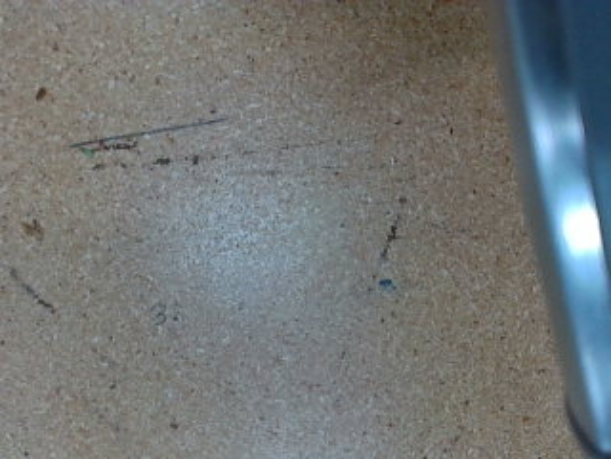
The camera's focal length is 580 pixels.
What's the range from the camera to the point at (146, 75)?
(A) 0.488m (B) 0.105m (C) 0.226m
C
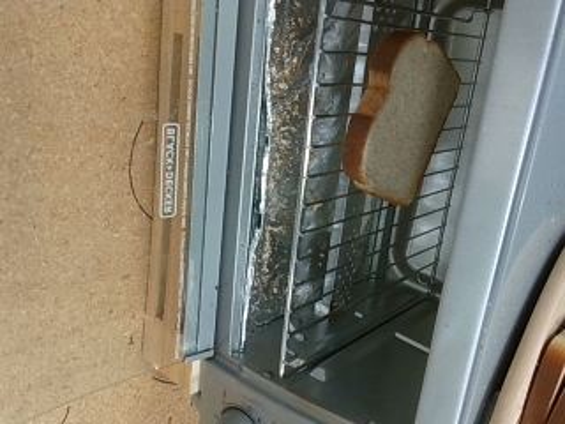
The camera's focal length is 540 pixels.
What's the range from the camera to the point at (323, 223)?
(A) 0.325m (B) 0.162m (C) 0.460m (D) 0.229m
C
